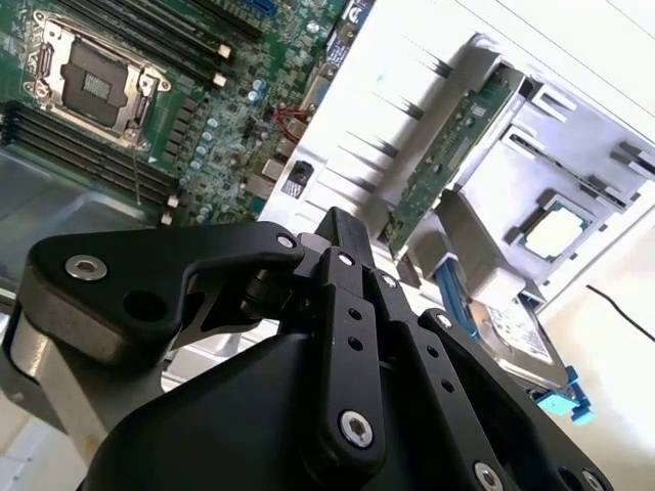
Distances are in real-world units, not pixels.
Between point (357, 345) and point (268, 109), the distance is 11 inches.
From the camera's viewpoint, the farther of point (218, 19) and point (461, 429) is point (218, 19).
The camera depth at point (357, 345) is 3 inches.
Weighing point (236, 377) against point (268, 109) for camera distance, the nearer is point (236, 377).
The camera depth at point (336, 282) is 4 inches.
